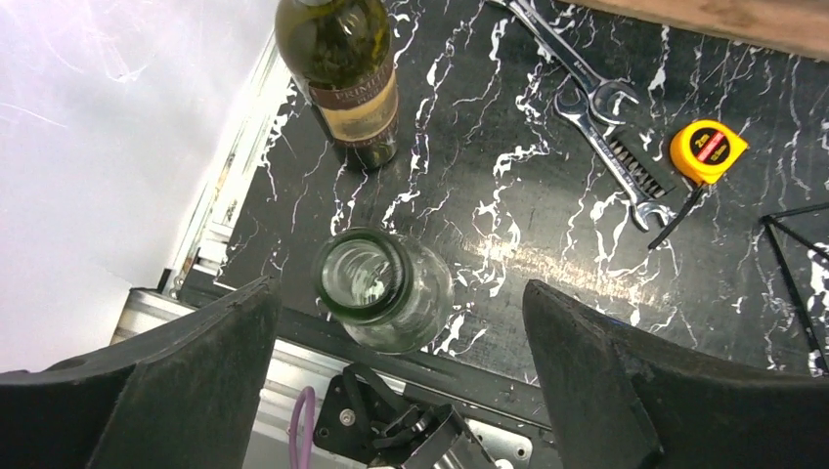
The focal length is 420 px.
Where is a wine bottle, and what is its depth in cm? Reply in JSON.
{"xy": [332, 31], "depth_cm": 24.6}
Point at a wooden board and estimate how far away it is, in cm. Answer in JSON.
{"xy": [784, 24], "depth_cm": 44.1}
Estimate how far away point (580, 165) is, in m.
0.44
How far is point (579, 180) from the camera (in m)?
0.43
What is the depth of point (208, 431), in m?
0.10
